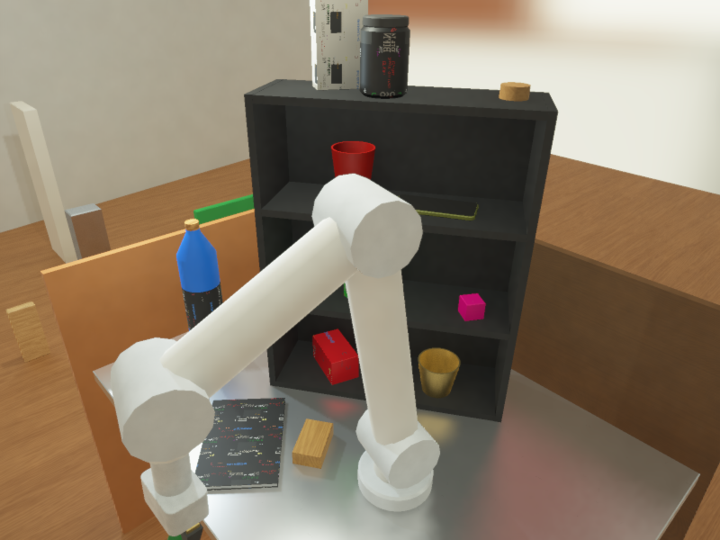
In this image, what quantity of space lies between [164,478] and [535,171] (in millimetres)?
711

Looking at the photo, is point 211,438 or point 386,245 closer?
point 386,245

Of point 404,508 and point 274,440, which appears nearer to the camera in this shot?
point 404,508

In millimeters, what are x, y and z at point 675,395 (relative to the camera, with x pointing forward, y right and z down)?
(1088, 639, 255)

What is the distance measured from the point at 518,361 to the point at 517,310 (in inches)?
17.80

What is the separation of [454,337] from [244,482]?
21.22 inches

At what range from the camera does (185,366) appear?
0.61 meters

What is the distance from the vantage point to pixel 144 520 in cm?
172.1

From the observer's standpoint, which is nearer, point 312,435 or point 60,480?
point 312,435

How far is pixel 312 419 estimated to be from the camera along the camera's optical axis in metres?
1.05

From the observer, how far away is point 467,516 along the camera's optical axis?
897 millimetres

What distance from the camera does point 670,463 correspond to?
3.276 ft

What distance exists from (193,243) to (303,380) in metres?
0.39

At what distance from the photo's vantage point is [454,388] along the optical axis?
45.51 inches

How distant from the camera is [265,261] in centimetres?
102.9

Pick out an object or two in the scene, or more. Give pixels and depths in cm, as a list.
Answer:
- box (336,356): 115.2 cm
- book (243,445): 101.5 cm
- phone (442,207): 97.2 cm
- block (472,307): 100.9 cm

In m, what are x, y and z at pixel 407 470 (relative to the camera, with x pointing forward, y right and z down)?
(0.867, 0.076, 0.324)

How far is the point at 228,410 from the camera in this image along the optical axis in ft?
3.59
